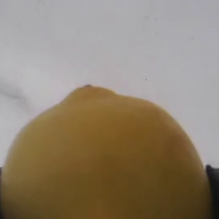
Prompt: How far back from the lens is point column 188, row 188? I need it in cm. Number only.
Response: 9.6

Prompt: How far back from the lens is point column 181, row 9? I need it in cm. Number only.
Response: 20.7

Prompt: How far back from the lens is the lemon at column 104, row 183? I need it in cm. Number only.
Response: 9.0

Prompt: How far back from the lens is point column 112, row 8? I need it in cm. Number only.
Response: 20.9

Prompt: How far back from the lens is point column 162, row 216? I need it in cm. Number only.
Response: 9.1

Prompt: How far back from the lens is point column 110, row 174? I need it in cm. Number only.
Response: 9.1

